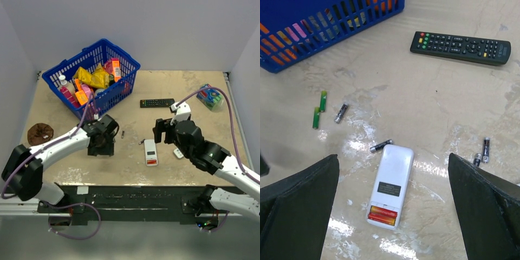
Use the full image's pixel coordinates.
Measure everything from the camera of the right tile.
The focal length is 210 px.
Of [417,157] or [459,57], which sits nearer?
[417,157]

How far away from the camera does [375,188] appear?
0.35 meters

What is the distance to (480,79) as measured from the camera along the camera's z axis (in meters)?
0.40

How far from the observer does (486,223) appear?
8.5 cm

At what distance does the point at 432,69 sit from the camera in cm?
42.2

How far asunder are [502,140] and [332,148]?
1.002 feet

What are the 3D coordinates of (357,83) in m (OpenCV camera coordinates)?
(-0.066, -0.094, 0.436)

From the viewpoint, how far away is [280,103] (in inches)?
17.61

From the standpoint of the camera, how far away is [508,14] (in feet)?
1.43

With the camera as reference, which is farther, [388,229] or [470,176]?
[388,229]

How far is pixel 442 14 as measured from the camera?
1.506ft

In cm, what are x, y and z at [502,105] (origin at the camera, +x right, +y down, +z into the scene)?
(20.4, -4.3, 37.8)

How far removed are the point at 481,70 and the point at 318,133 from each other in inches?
13.30

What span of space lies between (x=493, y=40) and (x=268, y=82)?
0.47 meters

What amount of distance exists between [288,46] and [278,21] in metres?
0.06

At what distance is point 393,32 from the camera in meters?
0.46

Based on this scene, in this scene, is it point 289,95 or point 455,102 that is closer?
point 455,102

